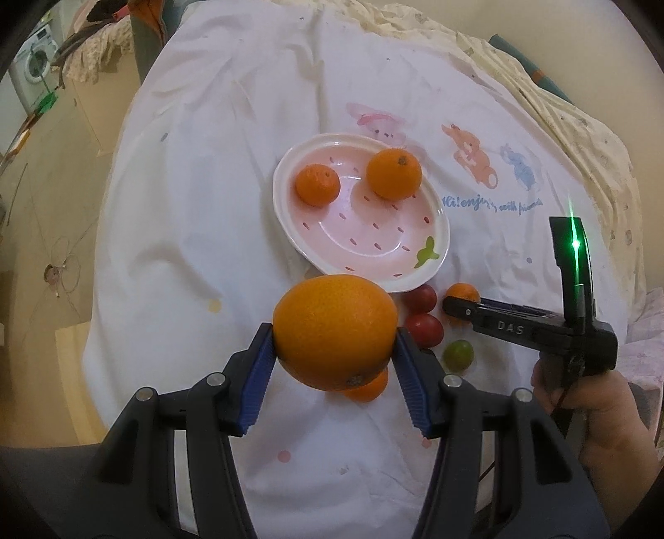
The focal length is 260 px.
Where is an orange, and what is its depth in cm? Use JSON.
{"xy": [333, 324], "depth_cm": 9.7}
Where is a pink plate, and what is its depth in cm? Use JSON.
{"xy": [395, 246], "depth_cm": 27.0}
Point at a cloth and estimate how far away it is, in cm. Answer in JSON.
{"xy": [194, 259], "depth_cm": 17.3}
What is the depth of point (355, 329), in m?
0.097
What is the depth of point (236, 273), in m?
0.194
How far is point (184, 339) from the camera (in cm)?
15.7
